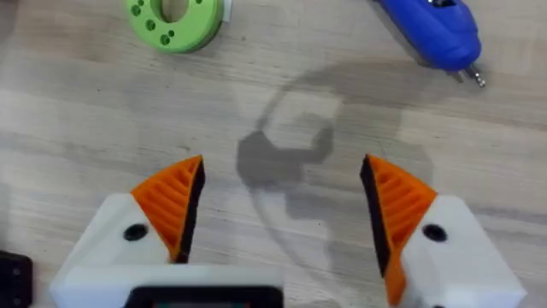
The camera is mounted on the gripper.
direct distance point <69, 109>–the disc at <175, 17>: 0.157 m
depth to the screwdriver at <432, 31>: 0.249 m
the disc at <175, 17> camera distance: 0.309 m
